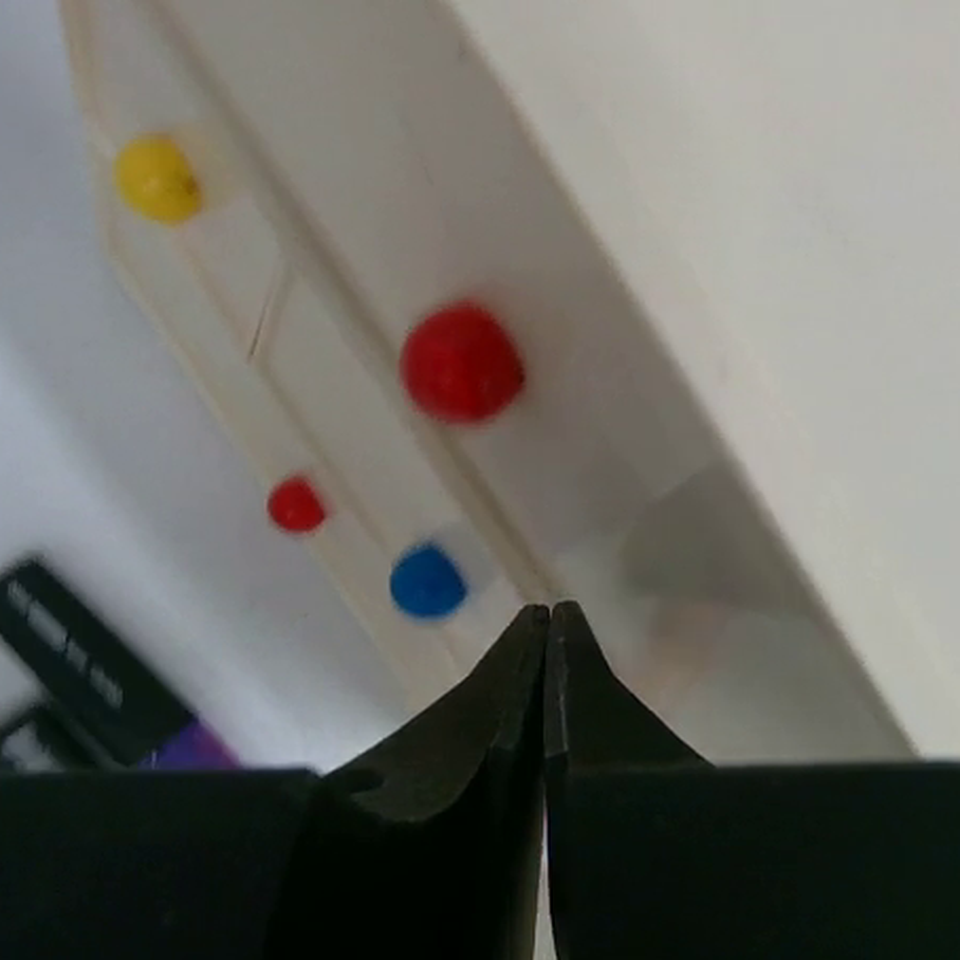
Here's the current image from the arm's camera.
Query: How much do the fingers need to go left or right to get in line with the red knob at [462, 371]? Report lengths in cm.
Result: From here, 1.2 cm left.
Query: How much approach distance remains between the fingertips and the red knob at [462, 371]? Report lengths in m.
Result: 0.014 m in the pointing direction.
